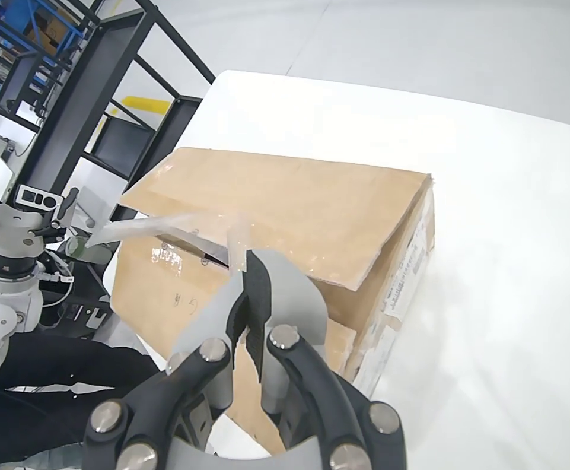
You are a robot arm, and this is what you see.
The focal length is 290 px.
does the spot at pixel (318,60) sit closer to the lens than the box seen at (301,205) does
No.
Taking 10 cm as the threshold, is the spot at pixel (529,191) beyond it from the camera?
Yes.
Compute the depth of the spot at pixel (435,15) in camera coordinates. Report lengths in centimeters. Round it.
Approximately 115 cm.
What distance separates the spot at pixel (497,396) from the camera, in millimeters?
277 mm.
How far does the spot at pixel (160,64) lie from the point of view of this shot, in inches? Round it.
Roughly 79 in from the viewpoint.
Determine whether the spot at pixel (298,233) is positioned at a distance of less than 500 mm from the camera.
Yes.
